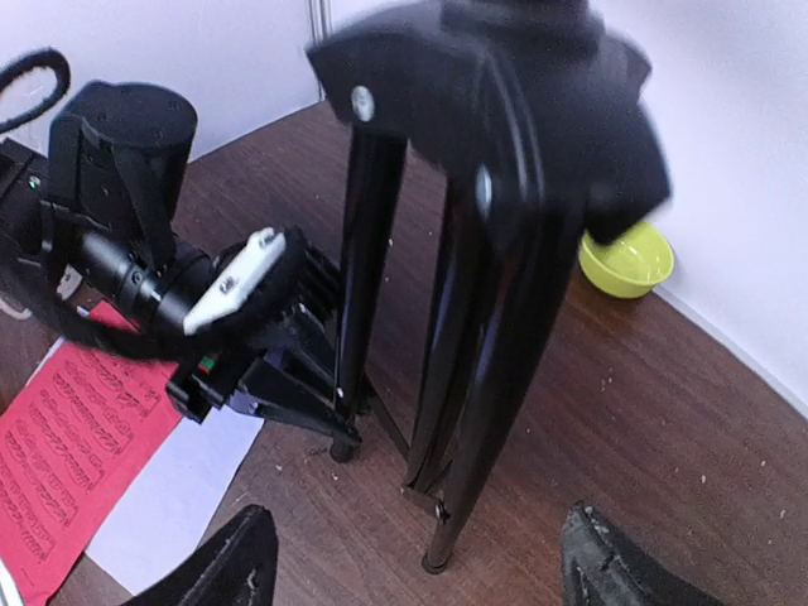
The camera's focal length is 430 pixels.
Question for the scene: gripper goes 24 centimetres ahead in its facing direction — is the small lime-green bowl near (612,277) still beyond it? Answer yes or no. yes
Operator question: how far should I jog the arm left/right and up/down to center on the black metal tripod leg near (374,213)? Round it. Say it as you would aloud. left by one centimetre / up by six centimetres
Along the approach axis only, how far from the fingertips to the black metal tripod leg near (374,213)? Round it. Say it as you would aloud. five centimetres
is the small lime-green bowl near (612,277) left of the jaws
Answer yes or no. no
